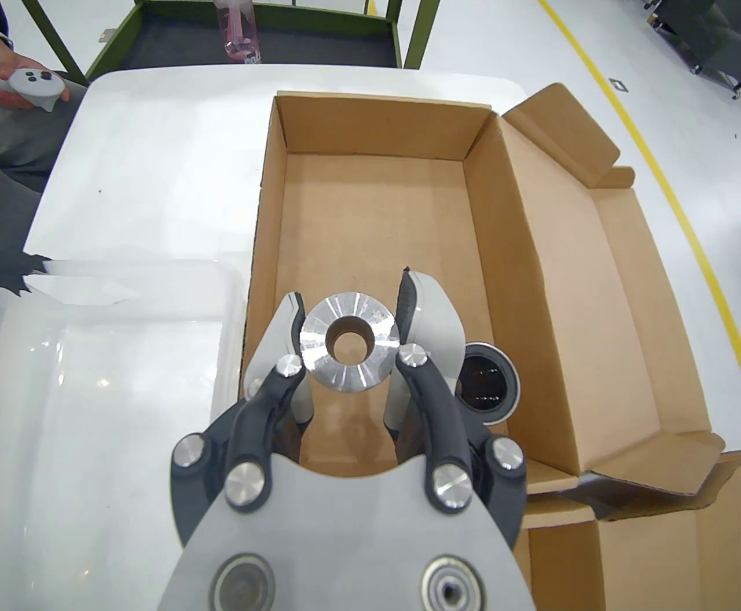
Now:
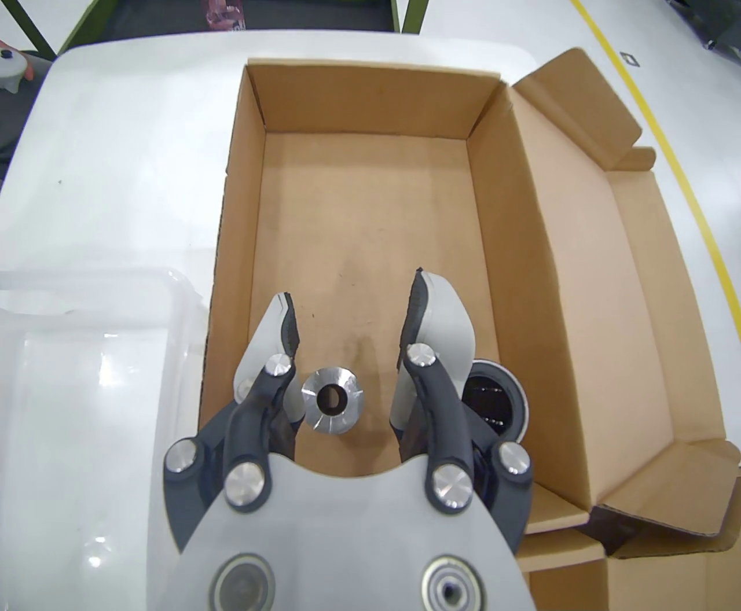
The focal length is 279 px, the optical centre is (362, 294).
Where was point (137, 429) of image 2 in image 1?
[169, 412]
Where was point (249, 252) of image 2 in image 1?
[274, 255]
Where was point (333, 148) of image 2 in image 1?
[346, 168]
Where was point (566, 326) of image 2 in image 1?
[550, 316]
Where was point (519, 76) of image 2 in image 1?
[508, 107]
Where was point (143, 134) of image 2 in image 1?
[177, 153]
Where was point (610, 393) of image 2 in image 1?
[593, 377]
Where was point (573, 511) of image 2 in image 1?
[564, 476]
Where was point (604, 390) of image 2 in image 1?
[587, 374]
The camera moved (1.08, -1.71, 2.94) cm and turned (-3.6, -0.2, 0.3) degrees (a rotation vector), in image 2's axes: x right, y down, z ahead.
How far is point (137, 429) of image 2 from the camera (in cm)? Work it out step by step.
In image 1: (169, 412)
Lens distortion: too large to triangulate
Estimated depth: about 19.7 cm
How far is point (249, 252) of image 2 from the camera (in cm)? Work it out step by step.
In image 1: (274, 255)
Lens distortion: small
With the camera's turn undone = (274, 255) rotated by (3.6, 0.2, -0.3) degrees = (274, 237)
Disparity in x = 274 - 249 = 25 px
Pixels from centre = 274 - 362 = -88 px
Depth = (focal length * move right - pixels from centre * move ahead) / disparity = (279 * 1.08 - (-88) * 2.94) / 25 = (301.32 - (-258.72)) / 25 = 560.04 / 25 = 22.4 cm
